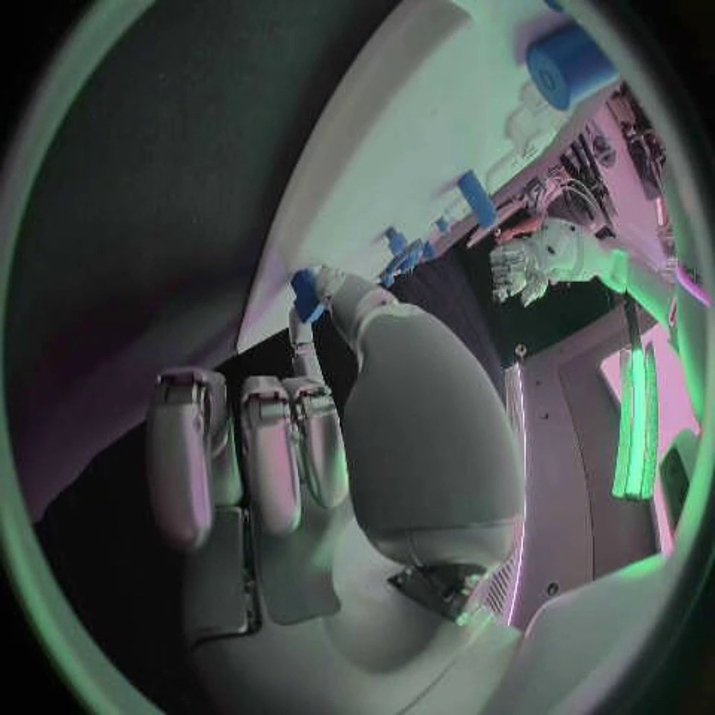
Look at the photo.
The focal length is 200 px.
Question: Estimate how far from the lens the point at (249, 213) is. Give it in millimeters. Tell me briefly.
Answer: Looks like 69 millimeters.

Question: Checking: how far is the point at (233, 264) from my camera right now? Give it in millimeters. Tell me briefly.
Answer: 86 millimeters, roughly.

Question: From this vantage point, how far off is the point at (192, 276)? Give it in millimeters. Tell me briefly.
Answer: It's about 71 millimeters away.

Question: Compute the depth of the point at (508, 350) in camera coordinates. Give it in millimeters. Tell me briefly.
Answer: I'd estimate 2407 millimeters.

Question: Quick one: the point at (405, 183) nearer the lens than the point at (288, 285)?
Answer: Yes

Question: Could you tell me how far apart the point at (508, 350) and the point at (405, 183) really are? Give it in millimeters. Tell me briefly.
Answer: Around 3234 millimeters.

